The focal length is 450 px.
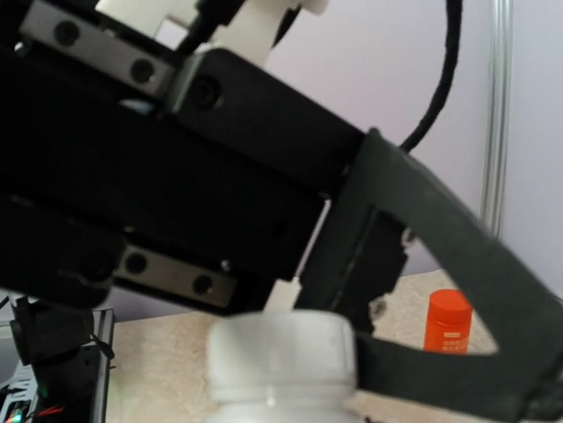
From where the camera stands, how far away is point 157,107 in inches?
4.19

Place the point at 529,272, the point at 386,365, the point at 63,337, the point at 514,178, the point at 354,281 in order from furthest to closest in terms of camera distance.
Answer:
the point at 514,178 > the point at 63,337 > the point at 354,281 > the point at 386,365 > the point at 529,272

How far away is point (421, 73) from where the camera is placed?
2.463 feet

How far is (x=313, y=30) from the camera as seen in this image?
676mm

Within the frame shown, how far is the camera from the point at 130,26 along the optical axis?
103 mm

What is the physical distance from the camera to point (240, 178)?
0.114m

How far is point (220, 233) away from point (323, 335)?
0.047 metres

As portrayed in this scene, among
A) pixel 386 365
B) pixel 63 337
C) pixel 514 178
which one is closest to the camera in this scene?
pixel 386 365

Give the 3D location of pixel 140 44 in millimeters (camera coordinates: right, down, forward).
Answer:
(-34, -41, 105)

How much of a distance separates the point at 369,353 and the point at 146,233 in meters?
0.059

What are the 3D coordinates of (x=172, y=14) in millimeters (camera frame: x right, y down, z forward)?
(-28, -54, 115)

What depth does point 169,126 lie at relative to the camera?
10.1 cm

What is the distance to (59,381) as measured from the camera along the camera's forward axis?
1.531ft

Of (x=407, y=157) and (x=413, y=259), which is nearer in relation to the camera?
(x=407, y=157)

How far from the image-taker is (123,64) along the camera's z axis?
98 mm

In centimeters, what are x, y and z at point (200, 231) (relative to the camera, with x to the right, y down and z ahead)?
(-2.0, 0.5, 11.3)

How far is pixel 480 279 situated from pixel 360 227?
3.8cm

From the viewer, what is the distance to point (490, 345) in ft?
1.881

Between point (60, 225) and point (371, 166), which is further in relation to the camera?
point (371, 166)

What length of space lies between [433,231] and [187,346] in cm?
57.5

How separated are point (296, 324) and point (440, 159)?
803 mm

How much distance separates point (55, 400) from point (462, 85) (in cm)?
81.7

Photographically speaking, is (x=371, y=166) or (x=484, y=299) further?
(x=371, y=166)
